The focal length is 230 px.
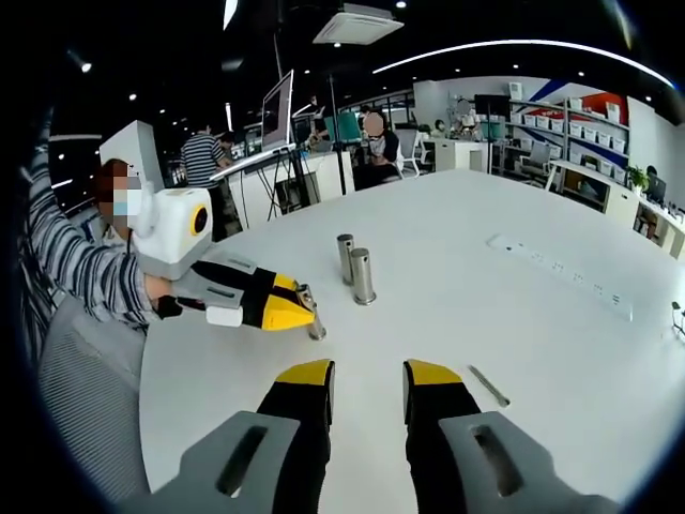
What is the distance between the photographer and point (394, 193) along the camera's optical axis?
0.638 meters

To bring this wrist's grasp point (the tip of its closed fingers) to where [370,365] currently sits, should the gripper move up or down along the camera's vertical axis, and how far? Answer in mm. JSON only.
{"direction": "down", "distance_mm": 32}

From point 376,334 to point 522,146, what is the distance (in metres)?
5.441

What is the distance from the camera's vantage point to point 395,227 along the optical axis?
1.429 ft

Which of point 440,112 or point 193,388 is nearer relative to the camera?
point 193,388

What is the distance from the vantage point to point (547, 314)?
0.645ft

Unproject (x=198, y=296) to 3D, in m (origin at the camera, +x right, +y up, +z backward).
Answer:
(-0.127, -0.027, -0.150)

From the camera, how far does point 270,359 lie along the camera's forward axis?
208 mm

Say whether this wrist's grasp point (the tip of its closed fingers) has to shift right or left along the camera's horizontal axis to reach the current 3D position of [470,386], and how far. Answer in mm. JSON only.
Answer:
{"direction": "right", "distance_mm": 94}

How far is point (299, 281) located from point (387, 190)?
465 millimetres

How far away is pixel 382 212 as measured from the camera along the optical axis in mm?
513

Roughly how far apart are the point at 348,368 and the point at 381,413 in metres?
0.055

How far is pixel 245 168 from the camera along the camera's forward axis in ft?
1.741

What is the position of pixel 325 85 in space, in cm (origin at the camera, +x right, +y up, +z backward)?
(-24.7, 144.9, -142.5)

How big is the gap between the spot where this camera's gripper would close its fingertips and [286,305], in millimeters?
93

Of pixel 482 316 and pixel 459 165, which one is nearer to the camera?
pixel 482 316

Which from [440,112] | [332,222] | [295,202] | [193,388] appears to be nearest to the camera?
[193,388]

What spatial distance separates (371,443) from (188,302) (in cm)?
18.4

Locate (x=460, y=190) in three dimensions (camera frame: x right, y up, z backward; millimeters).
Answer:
(321, 224, -622)

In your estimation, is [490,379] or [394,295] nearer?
[490,379]

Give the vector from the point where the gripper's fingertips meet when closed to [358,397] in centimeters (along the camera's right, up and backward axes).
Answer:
(-0.3, -5.1, -4.2)

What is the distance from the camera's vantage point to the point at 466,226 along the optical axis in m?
0.409

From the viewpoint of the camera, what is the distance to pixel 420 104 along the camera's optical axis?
4.888 metres

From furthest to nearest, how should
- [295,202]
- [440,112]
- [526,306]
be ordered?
1. [440,112]
2. [295,202]
3. [526,306]

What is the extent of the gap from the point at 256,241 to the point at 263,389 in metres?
0.358

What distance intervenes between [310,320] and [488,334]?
0.179 metres

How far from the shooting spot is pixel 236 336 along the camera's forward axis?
237 millimetres
